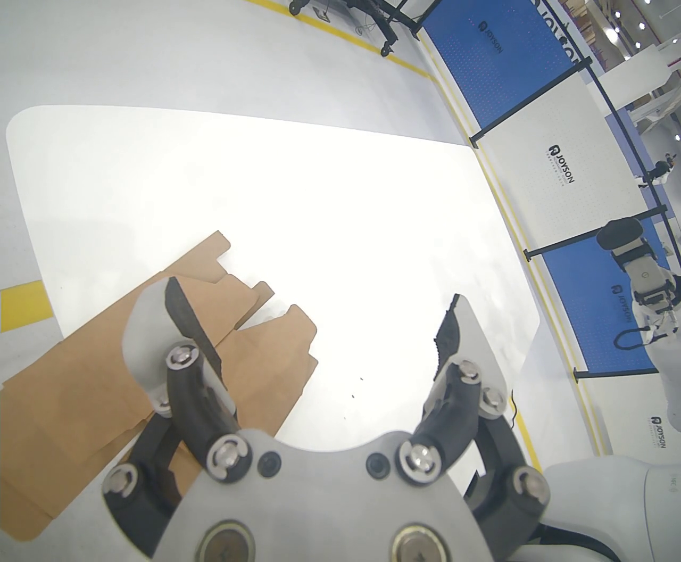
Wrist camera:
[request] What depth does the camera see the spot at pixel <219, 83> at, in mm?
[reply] The spot at pixel <219, 83> sits about 1060 millimetres away.
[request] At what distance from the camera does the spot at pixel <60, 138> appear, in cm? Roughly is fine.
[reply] It's about 18 centimetres away.
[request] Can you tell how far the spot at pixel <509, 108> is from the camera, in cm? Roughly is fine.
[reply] About 245 centimetres.
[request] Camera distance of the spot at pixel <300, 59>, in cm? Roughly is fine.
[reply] About 143 centimetres.
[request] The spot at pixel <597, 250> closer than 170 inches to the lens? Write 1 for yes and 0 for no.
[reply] 1
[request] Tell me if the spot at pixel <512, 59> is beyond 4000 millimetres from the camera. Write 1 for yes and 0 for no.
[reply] 0
